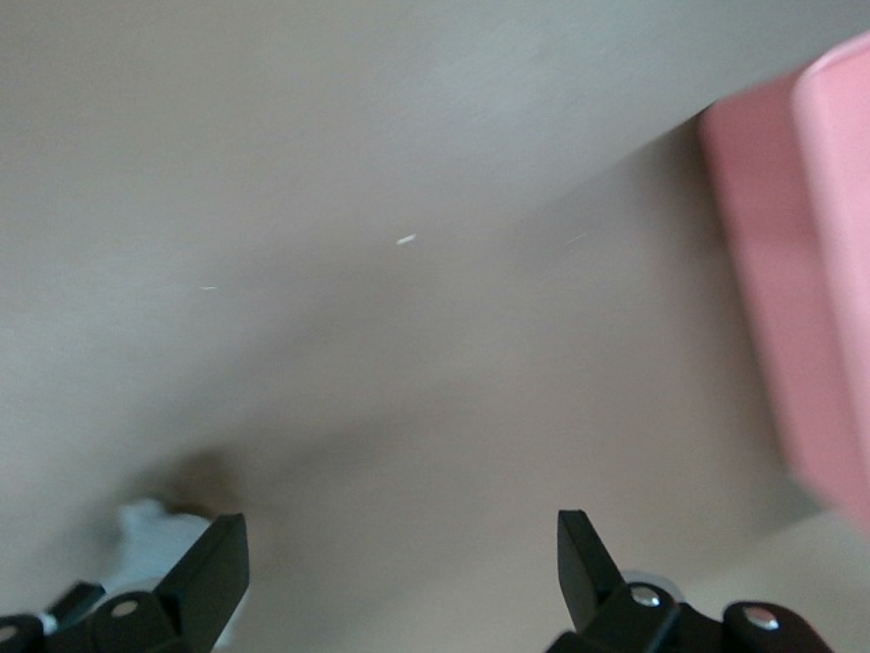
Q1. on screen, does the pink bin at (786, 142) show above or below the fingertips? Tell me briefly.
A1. The pink bin at (786, 142) appears above the fingertips in the image.

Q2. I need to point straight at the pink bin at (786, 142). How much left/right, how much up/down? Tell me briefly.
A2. 189 mm right and 142 mm up, roughly.

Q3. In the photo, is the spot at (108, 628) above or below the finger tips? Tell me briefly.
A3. The spot at (108, 628) appears below the finger tips in the photo.

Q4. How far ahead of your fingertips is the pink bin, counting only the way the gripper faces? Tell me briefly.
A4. About 116 mm.

